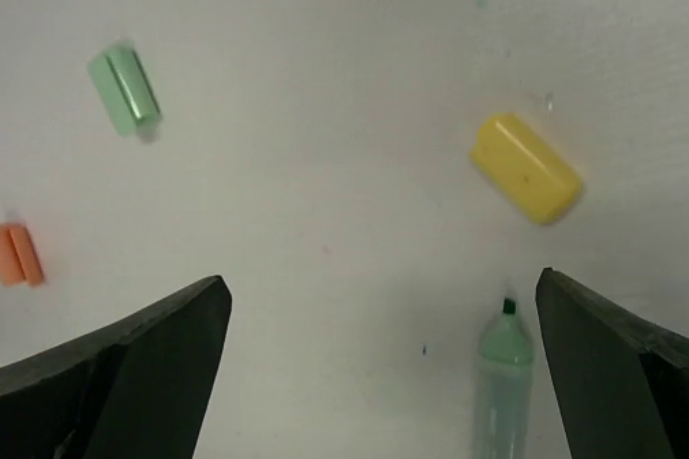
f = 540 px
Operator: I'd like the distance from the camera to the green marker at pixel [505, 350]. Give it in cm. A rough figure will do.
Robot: The green marker at pixel [505, 350] sits about 23 centimetres away.
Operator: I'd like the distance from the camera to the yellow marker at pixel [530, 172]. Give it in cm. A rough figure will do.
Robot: The yellow marker at pixel [530, 172] sits about 20 centimetres away.
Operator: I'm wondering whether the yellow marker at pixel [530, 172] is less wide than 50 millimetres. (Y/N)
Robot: Y
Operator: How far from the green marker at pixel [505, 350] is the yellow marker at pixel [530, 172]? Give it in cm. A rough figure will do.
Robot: Best guess: 8 centimetres.
